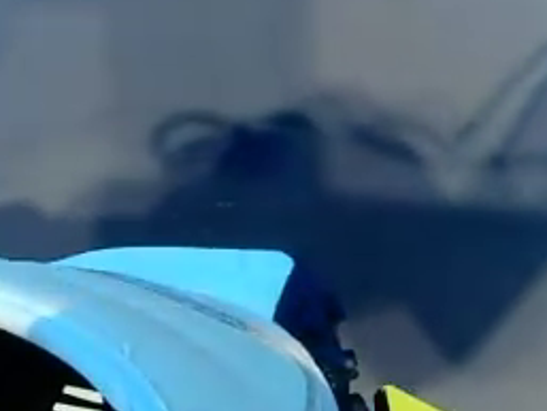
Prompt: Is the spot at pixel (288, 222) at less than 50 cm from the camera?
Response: yes

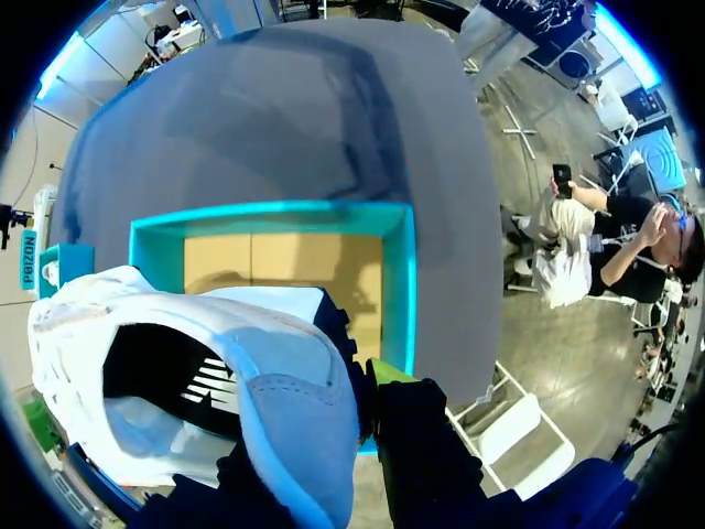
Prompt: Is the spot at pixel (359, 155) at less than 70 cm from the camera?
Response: yes

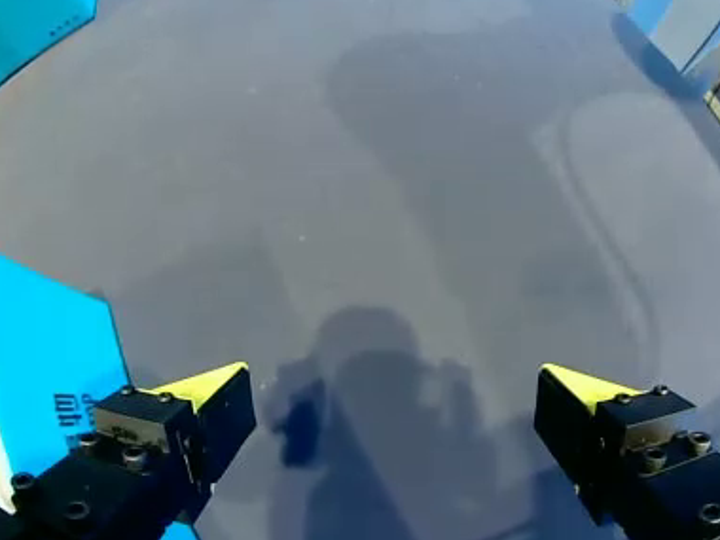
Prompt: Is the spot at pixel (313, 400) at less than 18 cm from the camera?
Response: no

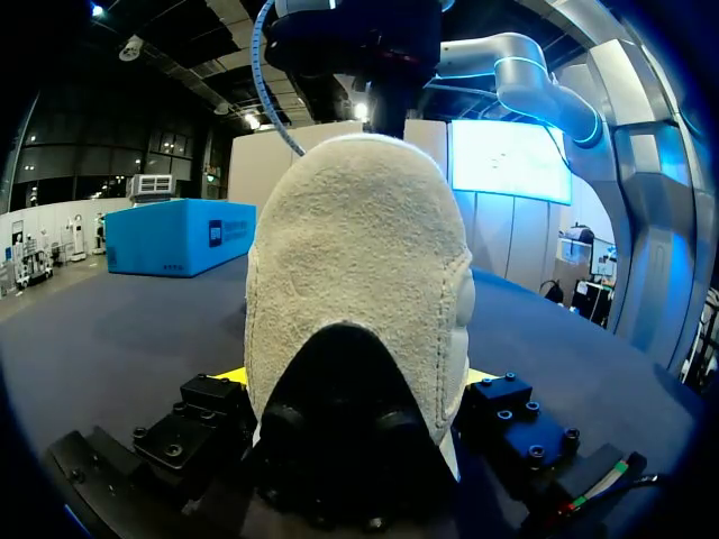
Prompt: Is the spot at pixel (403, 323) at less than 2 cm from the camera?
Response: no

